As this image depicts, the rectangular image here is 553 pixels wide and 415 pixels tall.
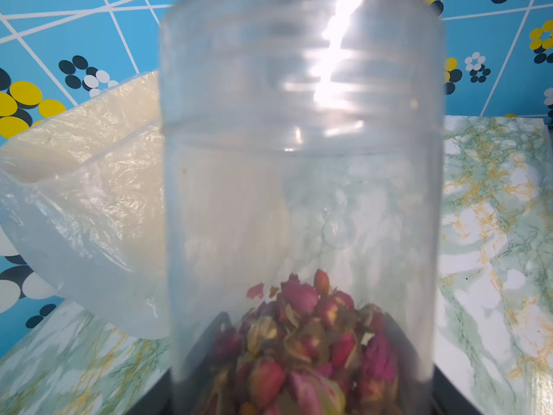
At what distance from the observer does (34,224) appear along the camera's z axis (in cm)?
16.3

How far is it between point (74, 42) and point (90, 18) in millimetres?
51

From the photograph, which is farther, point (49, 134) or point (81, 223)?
point (49, 134)

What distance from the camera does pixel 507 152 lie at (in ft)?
1.271

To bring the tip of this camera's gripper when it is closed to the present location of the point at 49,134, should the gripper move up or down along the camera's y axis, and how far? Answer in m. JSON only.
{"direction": "up", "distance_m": 0.121}

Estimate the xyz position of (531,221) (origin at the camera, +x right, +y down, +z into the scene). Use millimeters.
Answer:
(368, 19, 299)

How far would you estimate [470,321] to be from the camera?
0.830 ft

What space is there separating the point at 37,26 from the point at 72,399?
1.691 ft

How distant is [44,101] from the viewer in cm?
42.3

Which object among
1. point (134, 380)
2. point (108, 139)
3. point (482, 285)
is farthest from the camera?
point (134, 380)

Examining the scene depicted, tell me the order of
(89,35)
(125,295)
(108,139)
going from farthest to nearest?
1. (89,35)
2. (108,139)
3. (125,295)

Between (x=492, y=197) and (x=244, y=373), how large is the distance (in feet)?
1.478

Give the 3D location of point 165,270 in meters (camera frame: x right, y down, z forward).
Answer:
(-0.078, 0.041, 0.177)

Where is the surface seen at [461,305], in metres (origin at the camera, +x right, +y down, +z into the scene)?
(0.225, 0.111, 0.266)

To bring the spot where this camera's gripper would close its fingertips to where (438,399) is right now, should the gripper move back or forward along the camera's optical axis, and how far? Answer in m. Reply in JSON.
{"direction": "back", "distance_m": 0.041}

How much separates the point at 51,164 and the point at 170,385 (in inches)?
11.85

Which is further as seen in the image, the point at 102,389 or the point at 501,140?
the point at 501,140

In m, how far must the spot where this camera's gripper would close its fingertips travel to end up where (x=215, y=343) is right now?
0.033

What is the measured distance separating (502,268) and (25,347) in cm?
72.6

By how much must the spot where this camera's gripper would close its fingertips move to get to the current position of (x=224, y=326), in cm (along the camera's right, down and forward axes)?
(-5.1, 4.6, 10.4)

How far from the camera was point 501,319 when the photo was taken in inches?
9.66

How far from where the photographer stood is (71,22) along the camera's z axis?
0.417 m

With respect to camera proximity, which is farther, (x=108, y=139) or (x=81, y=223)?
(x=108, y=139)

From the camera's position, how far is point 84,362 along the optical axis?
1.247 ft

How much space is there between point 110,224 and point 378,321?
22.3 cm

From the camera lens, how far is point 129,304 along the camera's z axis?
183 mm

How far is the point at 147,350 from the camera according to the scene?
360 millimetres
